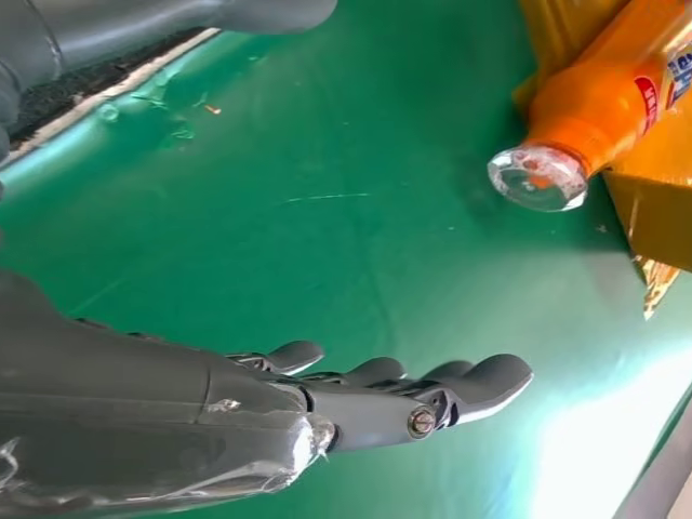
How far back from the lens is the bottle at 614,109, in inches? Format: JSON
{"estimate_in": 9.6}
Work out how far the spot at 311,81 is from the camera's viewpoint. Use inches. Format: JSON
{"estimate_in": 7.9}
Report the point-to-point distance between the spot at 147,170 and the bottle at 614,109. Use inches. Format: JSON
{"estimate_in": 9.0}
How much more remote from the camera is the spot at 607,147 than the spot at 147,170, in inches? Format: JSON
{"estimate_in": 3.0}
Along the viewing direction, how far away is the spot at 423,102, in inches? Format: JSON
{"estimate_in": 9.3}
From the camera, how far is the spot at 145,108, in inches? Format: JSON
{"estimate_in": 6.6}
